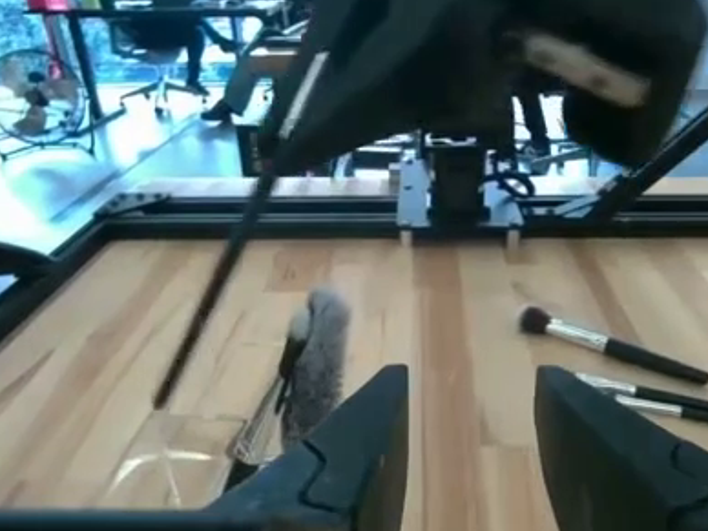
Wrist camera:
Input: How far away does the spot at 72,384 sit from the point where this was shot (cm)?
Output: 42.4 centimetres.
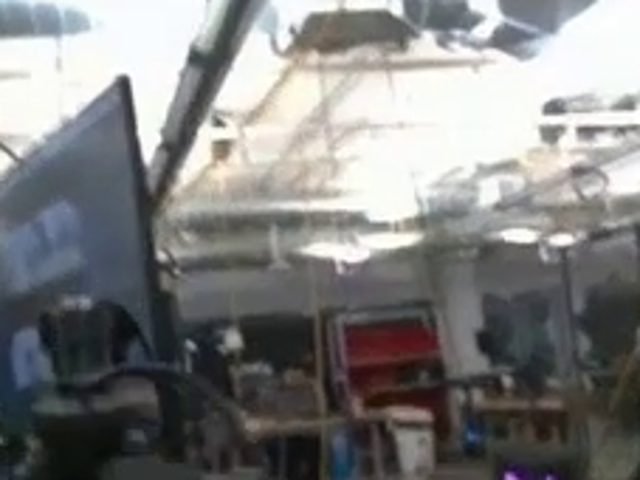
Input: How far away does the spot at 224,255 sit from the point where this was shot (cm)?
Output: 517.3 centimetres.
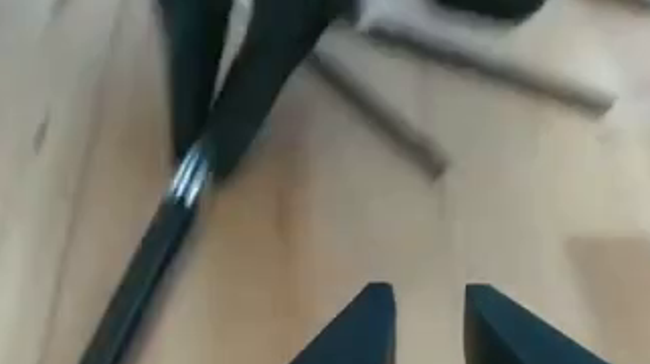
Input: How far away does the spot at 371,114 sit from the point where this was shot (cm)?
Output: 25.3 centimetres.
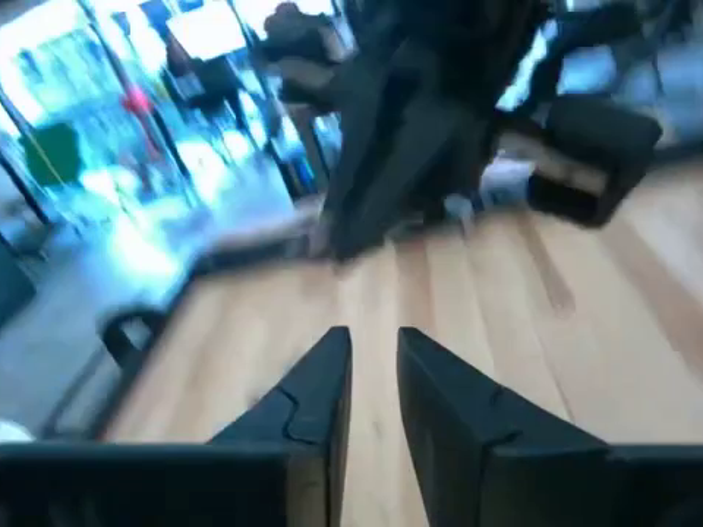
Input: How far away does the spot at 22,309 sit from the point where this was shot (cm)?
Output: 307.4 centimetres.
